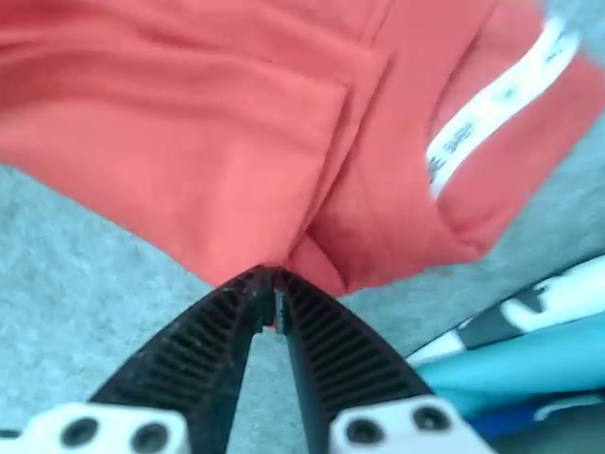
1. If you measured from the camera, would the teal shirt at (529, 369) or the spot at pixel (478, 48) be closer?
The spot at pixel (478, 48)
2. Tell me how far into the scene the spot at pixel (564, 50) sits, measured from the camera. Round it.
10 cm
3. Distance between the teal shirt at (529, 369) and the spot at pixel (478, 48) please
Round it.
10 cm
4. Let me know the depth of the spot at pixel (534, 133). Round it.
12 cm
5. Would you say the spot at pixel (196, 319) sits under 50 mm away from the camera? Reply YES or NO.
NO
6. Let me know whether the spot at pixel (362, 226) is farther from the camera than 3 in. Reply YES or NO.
YES
